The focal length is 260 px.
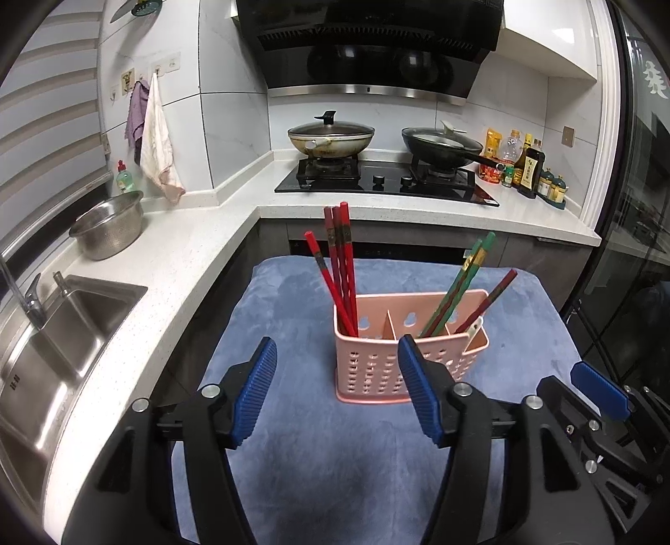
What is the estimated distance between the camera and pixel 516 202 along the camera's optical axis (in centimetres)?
80.3

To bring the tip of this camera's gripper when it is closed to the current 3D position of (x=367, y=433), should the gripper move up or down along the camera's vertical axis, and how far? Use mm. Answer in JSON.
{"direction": "down", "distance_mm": 175}

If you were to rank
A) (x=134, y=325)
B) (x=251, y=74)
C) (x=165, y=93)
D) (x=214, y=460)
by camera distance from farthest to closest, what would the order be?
(x=251, y=74) → (x=165, y=93) → (x=134, y=325) → (x=214, y=460)

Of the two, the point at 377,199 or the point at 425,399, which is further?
the point at 377,199

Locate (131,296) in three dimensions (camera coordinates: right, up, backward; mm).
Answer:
(-409, -49, -396)

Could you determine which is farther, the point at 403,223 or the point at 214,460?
the point at 403,223

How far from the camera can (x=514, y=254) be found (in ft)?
2.428

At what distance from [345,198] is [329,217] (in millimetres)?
518

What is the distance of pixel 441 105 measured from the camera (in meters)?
0.948

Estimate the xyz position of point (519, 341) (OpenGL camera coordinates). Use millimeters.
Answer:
(345, -130, -380)

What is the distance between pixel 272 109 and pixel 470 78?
36.09 inches

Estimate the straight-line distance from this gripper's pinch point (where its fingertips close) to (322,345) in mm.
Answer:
286

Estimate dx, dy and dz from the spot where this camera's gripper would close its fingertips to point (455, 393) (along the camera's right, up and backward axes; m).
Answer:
(0.039, -0.004, 0.061)

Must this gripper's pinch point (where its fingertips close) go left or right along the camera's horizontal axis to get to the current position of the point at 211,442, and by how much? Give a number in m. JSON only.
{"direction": "left", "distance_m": 0.033}

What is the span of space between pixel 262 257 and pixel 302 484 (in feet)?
2.285

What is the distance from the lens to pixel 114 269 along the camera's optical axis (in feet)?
1.544

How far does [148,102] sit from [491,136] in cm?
141.4

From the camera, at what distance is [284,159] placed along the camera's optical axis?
117.0 centimetres

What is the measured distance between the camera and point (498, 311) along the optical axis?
0.443 meters

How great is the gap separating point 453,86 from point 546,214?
2.156ft

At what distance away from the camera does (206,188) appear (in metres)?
0.696

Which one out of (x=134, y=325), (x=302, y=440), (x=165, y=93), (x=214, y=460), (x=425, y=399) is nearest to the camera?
(x=214, y=460)

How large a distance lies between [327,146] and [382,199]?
0.264 metres

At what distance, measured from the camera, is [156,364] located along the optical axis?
30.7cm

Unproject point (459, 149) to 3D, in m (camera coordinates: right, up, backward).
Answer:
(0.418, 0.413, -0.723)

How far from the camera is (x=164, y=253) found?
1.692ft

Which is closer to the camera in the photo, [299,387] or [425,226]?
[299,387]
